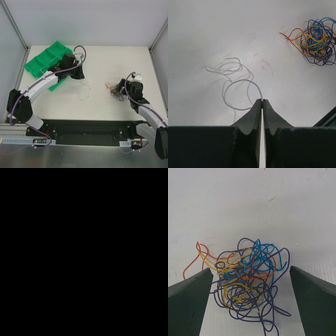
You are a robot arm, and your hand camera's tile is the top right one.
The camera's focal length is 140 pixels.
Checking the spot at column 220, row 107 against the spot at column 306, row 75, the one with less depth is the spot at column 220, row 107.
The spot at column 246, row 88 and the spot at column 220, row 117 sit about 8.4 cm from each other.
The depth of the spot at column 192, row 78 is 27.3 cm.
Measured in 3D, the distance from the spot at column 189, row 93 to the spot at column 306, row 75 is 28.7 cm.
